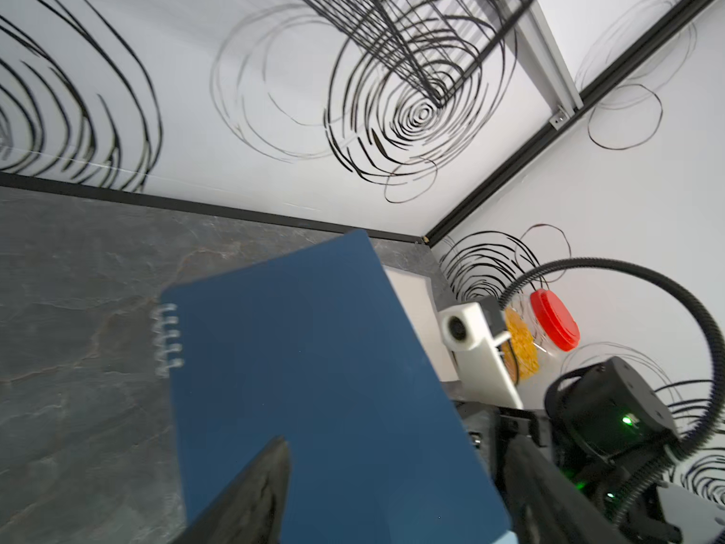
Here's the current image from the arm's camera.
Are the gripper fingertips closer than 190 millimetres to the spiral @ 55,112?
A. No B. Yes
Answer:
A
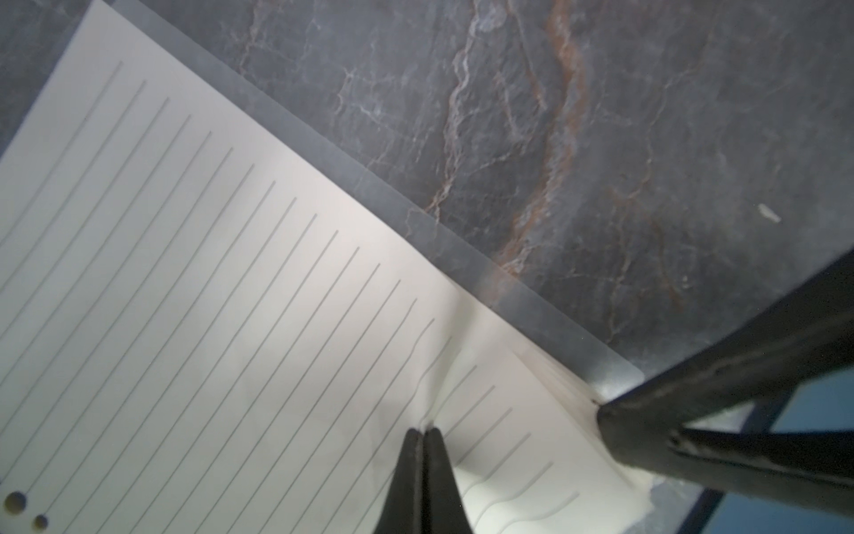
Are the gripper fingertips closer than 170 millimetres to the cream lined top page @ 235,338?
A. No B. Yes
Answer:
B
